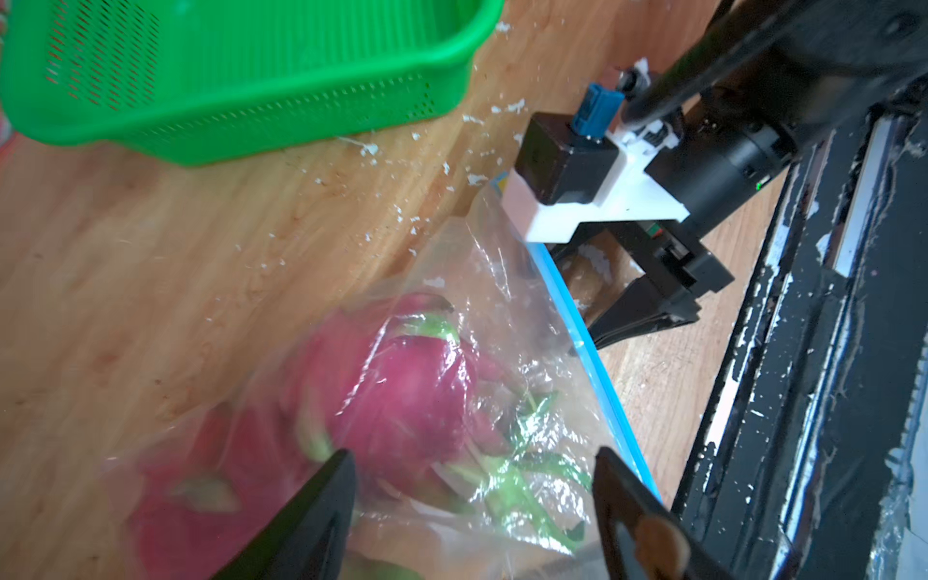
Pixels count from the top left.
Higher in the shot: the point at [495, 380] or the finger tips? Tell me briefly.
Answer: In the shot, the point at [495, 380] appears higher than the finger tips.
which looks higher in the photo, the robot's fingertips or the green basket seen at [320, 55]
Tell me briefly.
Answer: In the photo, the green basket seen at [320, 55] appears higher than the robot's fingertips.
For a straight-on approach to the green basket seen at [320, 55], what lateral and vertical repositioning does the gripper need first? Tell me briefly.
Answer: Adjust 154 millimeters left and 131 millimeters up.
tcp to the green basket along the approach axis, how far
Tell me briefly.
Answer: 336 millimeters from the fingertips.
